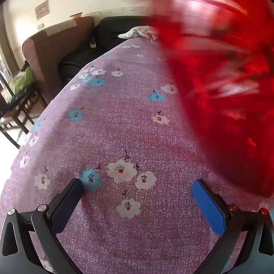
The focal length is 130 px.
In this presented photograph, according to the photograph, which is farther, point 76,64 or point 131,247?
point 76,64

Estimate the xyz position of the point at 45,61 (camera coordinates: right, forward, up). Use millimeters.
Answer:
(-779, 756, 650)

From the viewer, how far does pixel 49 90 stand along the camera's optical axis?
3.104ft

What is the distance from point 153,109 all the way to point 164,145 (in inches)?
2.06

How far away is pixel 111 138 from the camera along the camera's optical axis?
131 millimetres

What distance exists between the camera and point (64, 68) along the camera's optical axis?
0.941m

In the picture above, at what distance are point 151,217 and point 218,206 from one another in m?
0.053

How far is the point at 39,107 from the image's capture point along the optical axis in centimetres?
106.5

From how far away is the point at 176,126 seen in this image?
0.143 m

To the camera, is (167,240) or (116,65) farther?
(116,65)

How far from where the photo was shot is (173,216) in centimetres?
8.8

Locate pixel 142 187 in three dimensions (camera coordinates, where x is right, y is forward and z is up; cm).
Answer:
(0.5, 10.4, -4.3)

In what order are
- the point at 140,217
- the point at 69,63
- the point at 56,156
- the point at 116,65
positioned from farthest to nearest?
the point at 69,63 > the point at 116,65 > the point at 56,156 > the point at 140,217

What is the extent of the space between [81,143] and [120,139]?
41mm

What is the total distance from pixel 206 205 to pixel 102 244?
0.086 metres

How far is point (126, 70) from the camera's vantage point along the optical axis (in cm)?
21.1

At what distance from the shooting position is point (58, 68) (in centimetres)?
94.0

